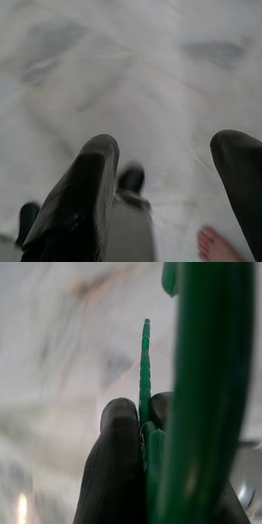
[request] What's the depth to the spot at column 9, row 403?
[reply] It's roughly 794 millimetres from the lens.
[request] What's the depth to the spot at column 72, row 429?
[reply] It's roughly 774 millimetres from the lens.
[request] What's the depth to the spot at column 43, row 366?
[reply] It's roughly 754 millimetres from the lens.
